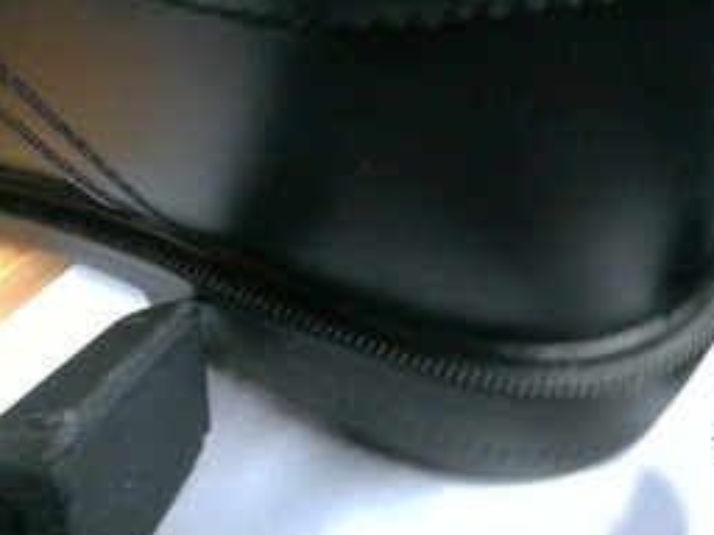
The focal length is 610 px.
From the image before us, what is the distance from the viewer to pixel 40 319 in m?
0.13

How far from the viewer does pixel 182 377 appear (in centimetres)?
8.8

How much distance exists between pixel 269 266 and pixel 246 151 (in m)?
0.02

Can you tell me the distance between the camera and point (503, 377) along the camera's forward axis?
0.08m

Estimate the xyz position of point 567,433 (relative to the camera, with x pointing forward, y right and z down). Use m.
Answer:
(0.081, 0.029, 0.023)

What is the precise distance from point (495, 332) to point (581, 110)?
0.03 m

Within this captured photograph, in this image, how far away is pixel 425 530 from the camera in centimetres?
10.3

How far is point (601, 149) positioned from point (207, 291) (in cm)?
5.7

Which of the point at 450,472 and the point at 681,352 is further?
the point at 450,472

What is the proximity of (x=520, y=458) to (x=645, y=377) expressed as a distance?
0.02 meters

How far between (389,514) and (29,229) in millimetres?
77

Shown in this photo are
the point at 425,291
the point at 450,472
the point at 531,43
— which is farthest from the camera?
the point at 450,472

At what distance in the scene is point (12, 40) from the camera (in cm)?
7.4

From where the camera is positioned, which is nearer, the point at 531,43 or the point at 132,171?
the point at 531,43

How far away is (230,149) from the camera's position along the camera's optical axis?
73mm

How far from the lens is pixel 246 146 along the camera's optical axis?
0.07m

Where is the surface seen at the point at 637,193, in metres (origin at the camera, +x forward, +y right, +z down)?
(0.070, 0.034, -0.009)

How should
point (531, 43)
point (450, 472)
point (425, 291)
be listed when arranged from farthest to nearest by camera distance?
point (450, 472) > point (425, 291) > point (531, 43)

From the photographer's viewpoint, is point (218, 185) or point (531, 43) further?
point (218, 185)

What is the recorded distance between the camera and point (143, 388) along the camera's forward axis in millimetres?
76

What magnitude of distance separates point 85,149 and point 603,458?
0.319 ft

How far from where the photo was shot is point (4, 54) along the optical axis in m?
0.08

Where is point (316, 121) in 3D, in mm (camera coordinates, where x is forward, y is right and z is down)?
(66, -4, -16)
